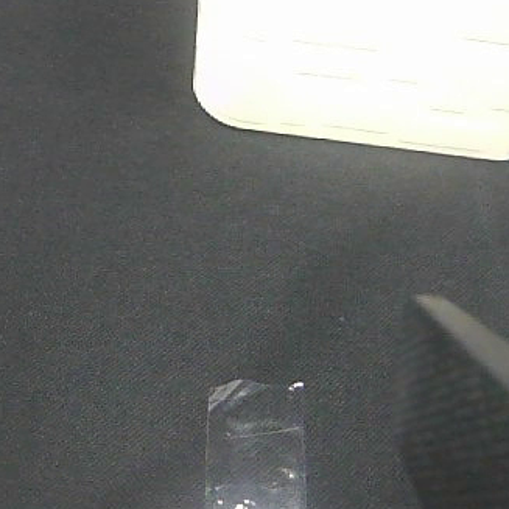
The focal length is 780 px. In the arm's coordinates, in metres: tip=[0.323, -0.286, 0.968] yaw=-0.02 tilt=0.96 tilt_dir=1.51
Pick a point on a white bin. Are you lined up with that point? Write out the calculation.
White bin: pixel (402, 22)
Spot straight below the gripper: below the image
Offset right in the image ~ 0.131 m
Offset up in the image ~ 0.226 m
Image right, in the arm's axes = (cos(yaw), sin(yaw)) = (cos(-0.02), sin(-0.02)) = (1.000, -0.020)
Image up, in the arm's axes = (-sin(yaw), cos(yaw)) = (0.020, 1.000)
Move = offset right * image right + offset up * image up = 0.131 * (1.000, -0.020) + 0.226 * (0.020, 1.000) = (0.136, 0.223) m
Target = tip + move = (0.323, -0.286) + (0.136, 0.223) = (0.459, -0.063) m
Length of the move = sqrt(0.136**2 + 0.223**2) = 0.261 m
Lined up (within 0.02 m)? 0.261 >= 0.02, so no
